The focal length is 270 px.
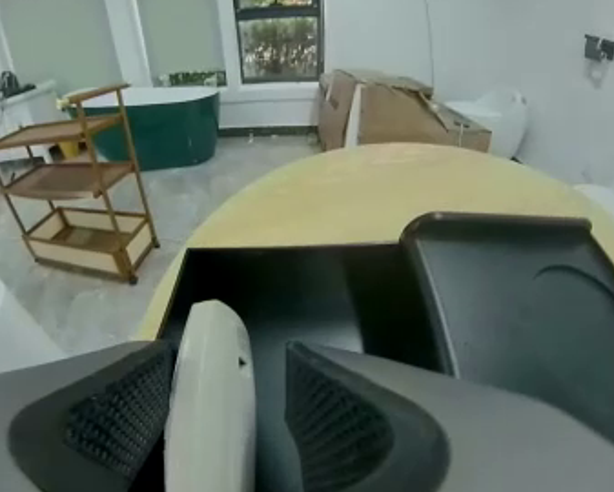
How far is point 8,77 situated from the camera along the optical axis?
4.704 feet

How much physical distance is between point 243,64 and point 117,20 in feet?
4.66

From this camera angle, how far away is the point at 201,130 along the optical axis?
200.8cm

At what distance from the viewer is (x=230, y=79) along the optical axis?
7.940ft

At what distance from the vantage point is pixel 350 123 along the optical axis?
5.003 feet

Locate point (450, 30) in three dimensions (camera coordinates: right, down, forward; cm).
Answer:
(150.7, -191.2, 215.0)

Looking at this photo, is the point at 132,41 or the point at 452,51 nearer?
the point at 132,41

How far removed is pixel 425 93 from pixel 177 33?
7.815ft

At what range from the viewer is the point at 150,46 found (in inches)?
81.93

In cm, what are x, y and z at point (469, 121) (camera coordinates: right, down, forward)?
(105.7, -72.6, 161.3)

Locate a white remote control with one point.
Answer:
[208, 440]

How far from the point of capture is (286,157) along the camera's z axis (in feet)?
7.95

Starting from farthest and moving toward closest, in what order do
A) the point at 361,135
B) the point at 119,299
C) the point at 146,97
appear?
1. the point at 146,97
2. the point at 361,135
3. the point at 119,299

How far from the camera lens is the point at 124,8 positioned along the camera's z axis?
5.433 ft

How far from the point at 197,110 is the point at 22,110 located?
6.397ft

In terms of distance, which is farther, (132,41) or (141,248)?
(132,41)

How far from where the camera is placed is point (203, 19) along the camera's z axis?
6.607 ft

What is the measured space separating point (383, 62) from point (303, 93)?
848 millimetres
